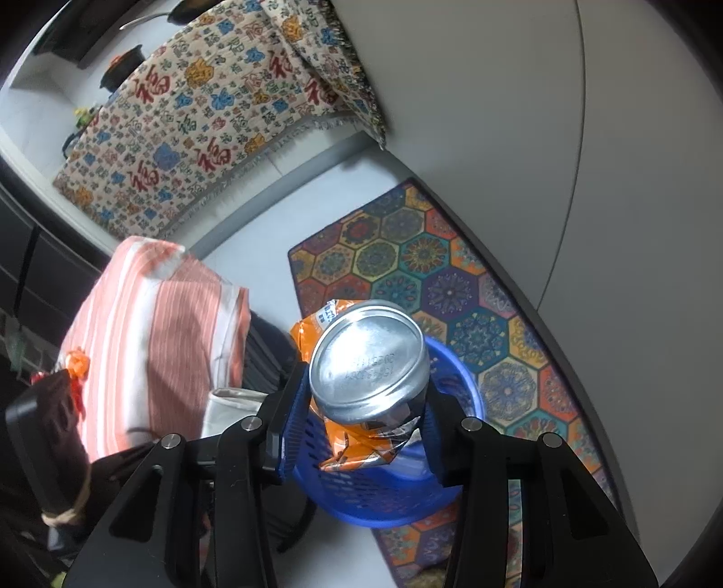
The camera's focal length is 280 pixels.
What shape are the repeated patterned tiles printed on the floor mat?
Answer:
The repeated patterned tiles on the mat are hexagonal.
Is the point at x=377, y=524 farther from the camera than the point at x=368, y=375? (Y/N)
Answer:
Y.
how far away is the point at x=308, y=65 from the camera in this shot
(Unit: millimetres)
Answer:
About 576 millimeters.
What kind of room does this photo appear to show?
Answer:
The photo appears to show a kitchen, with cookware visible on a counter.
Which is farther out, the point at x=252, y=149 or the point at x=472, y=443?
Answer:
The point at x=252, y=149.
Q: distance between the point at x=414, y=528 and the point at x=368, y=375 in millimetres?
Answer:
About 555 millimeters.
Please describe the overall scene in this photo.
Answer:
A black two-jawed gripper holds a metallic, round-ended item above a blue plastic basket, with orange packaging close by. The basket rests on a colourful patterned mat beside plain grey panels. Striped pink and white fabric lies to the left, and a cloth with a busy print hangs in the background.
